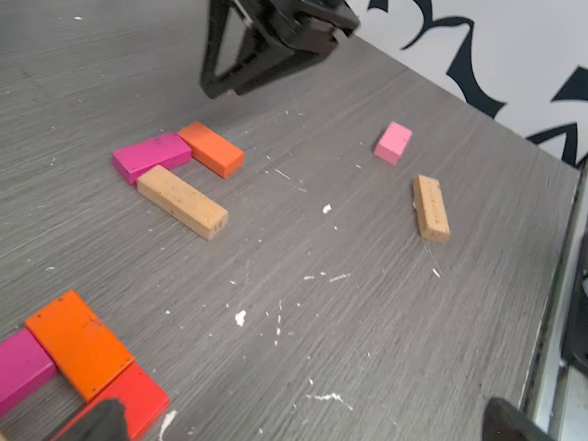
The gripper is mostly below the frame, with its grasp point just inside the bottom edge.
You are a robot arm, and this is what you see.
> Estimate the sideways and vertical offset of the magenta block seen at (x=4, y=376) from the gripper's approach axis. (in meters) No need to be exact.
It's 0.15 m left and 0.07 m down.
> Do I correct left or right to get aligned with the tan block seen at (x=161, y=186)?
For the tan block seen at (x=161, y=186), it's left.
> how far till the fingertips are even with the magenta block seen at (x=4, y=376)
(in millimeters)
It's 73 mm.
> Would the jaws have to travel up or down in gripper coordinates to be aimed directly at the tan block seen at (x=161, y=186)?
You'd move down.
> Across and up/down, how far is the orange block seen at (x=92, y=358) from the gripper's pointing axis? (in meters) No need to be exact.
Shift 0.11 m left and 0.07 m down.
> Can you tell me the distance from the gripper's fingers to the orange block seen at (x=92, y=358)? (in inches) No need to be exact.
6 in.
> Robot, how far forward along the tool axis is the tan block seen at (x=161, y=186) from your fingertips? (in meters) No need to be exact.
0.22 m ahead.
